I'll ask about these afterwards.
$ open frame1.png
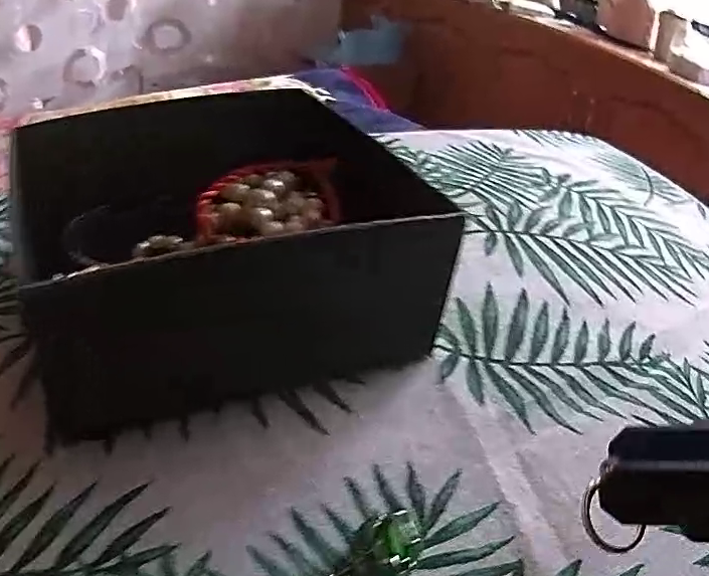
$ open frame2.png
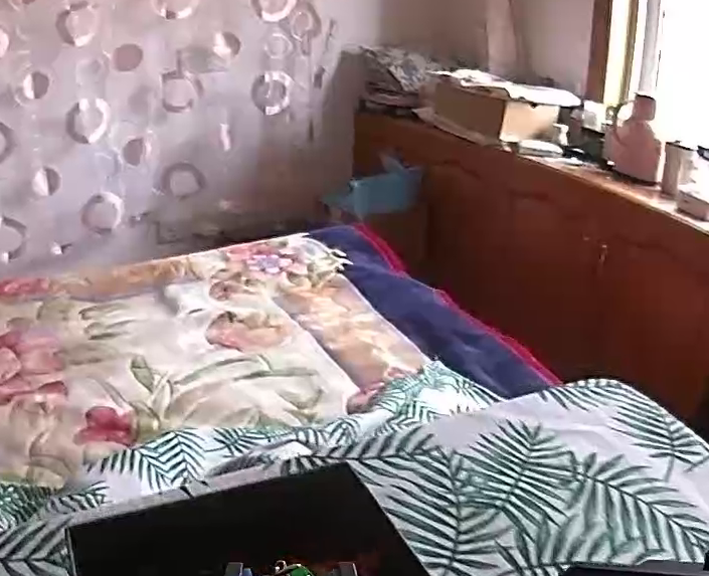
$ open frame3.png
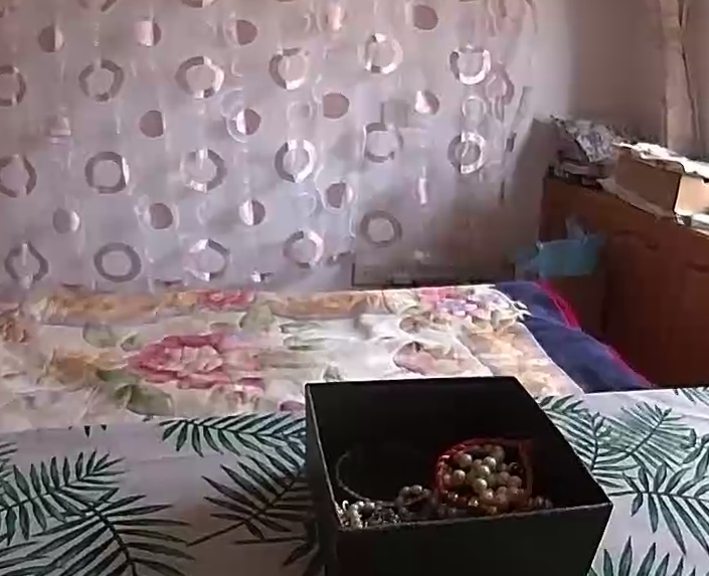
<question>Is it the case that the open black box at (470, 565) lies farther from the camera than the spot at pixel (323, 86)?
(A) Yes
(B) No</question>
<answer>B</answer>
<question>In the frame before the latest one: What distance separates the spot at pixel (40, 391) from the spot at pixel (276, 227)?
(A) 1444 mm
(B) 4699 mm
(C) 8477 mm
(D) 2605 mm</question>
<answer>A</answer>
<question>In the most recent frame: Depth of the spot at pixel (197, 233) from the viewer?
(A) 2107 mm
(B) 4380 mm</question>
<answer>A</answer>
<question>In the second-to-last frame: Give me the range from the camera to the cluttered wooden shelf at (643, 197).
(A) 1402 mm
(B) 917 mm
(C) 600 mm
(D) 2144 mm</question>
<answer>A</answer>
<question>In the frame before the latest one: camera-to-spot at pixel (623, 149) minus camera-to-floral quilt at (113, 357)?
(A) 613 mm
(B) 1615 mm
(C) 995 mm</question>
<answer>A</answer>
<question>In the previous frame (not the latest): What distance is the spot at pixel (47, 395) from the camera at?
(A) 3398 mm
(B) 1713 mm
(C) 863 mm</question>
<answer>C</answer>
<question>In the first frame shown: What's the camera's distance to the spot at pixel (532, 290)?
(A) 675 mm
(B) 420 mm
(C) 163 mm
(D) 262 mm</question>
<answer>D</answer>
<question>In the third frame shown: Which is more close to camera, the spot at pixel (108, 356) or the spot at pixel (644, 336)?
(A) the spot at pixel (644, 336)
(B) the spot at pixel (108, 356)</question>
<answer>B</answer>
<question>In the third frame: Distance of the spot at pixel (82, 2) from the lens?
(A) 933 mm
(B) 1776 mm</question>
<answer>B</answer>
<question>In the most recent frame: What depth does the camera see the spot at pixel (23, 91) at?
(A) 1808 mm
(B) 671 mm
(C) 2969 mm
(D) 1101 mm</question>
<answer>A</answer>
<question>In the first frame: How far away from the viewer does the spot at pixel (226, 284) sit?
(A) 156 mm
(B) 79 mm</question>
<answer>A</answer>
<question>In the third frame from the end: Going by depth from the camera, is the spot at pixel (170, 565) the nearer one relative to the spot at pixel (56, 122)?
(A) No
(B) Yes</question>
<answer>B</answer>
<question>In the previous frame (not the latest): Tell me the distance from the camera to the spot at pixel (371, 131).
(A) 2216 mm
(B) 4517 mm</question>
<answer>A</answer>
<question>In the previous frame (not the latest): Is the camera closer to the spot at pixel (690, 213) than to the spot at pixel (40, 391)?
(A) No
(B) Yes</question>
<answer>A</answer>
